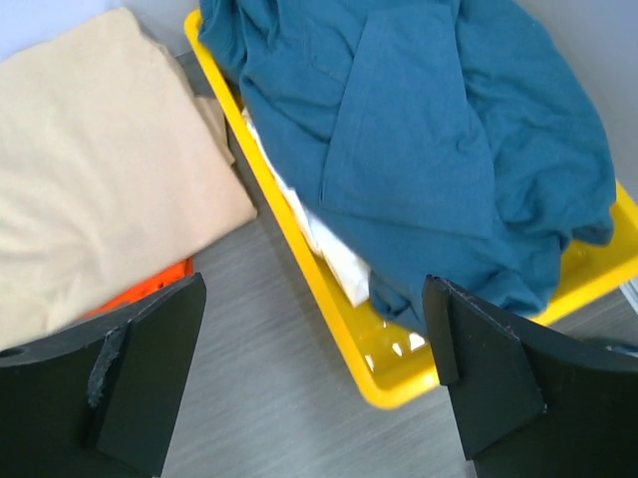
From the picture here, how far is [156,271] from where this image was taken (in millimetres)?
323

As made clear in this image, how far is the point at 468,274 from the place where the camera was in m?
0.298

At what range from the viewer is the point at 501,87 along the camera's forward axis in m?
0.296

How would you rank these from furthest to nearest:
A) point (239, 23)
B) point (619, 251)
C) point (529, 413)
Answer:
point (239, 23) → point (619, 251) → point (529, 413)

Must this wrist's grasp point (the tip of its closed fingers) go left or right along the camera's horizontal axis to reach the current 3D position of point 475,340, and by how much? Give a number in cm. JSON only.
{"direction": "right", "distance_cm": 4.4}

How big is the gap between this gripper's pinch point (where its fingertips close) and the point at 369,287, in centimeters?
17.7

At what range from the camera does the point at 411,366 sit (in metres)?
0.288

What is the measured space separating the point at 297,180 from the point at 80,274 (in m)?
0.196

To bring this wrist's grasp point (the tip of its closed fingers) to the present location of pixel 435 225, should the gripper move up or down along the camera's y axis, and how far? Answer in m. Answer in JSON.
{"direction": "up", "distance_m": 0.028}

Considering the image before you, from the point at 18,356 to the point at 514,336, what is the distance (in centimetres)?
9.9

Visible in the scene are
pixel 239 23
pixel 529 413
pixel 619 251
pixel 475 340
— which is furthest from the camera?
pixel 239 23

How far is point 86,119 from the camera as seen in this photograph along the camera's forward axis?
333 millimetres

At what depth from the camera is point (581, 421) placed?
0.062 metres

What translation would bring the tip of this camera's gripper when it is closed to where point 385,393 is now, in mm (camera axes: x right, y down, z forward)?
(46, 85, 108)

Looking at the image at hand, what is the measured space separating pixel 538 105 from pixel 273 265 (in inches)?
9.73

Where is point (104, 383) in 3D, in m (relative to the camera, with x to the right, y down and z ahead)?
(-0.046, 0.031, 0.082)

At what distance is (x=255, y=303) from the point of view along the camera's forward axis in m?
0.339

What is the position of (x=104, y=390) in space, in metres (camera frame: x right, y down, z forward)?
(-0.046, 0.032, 0.082)

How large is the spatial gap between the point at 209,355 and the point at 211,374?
1.6 cm

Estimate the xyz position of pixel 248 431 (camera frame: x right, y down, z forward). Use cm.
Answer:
(-5.8, 15.5, 31.2)

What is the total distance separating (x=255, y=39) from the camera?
0.310 m

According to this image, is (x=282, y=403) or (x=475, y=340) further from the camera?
(x=282, y=403)

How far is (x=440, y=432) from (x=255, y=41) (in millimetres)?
345

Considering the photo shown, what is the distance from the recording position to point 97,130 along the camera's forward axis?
1.091ft

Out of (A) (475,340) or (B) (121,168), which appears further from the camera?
(B) (121,168)

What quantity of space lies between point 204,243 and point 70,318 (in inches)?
5.03

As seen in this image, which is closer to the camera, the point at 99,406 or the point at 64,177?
the point at 99,406
